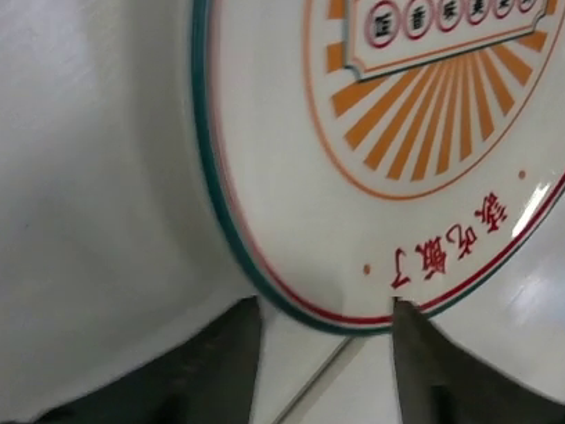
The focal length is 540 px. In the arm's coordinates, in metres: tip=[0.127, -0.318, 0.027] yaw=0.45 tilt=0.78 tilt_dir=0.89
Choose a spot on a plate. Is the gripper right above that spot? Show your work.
Plate: at (407, 71)
Going straight down, the gripper lands at: (280, 278)
Error right in the image ≈ 0.050 m
Error up in the image ≈ 0.053 m
Image right, in the arm's axes = (cos(yaw), sin(yaw)) = (cos(0.45), sin(0.45)) = (0.900, 0.435)
Image up, in the arm's axes = (-sin(yaw), cos(yaw)) = (-0.435, 0.900)
Move = error right × image right + error up × image up = 0.050 × (0.900, 0.435) + 0.053 × (-0.435, 0.900) = (0.022, 0.069) m
Target = tip + move = (0.127, -0.318) + (0.022, 0.069) = (0.149, -0.249) m
Length of the move = √(0.022² + 0.069²) = 0.072 m
Lined up (within 0.02 m)? 0.072 ≥ 0.02, so no
